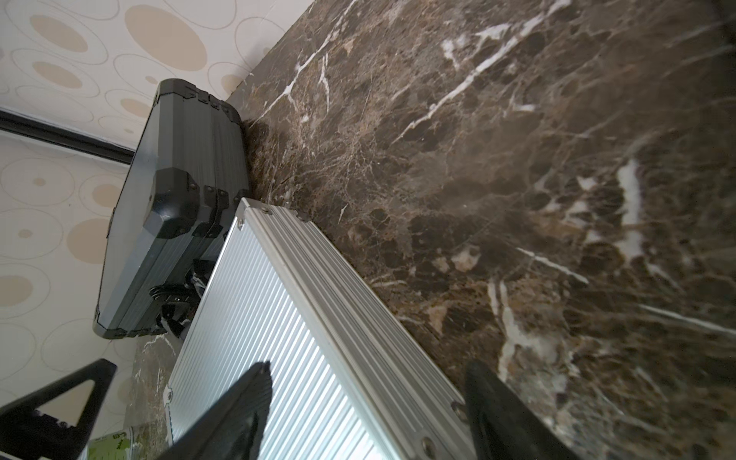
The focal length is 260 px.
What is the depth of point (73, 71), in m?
0.462
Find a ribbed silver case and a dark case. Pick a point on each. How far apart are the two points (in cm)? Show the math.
Ribbed silver case: at (364, 396), depth ≈ 10.3 cm
Dark case: at (185, 187), depth ≈ 25.6 cm
Gap across the image ≈ 20.6 cm
Depth gap = 25.6 - 10.3 = 15.3 cm
Total distance = sqrt(gap across the image^2 + depth gap^2) = sqrt(20.6^2 + 15.3^2) = 25.7 cm
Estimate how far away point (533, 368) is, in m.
0.119
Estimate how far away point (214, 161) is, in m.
0.304
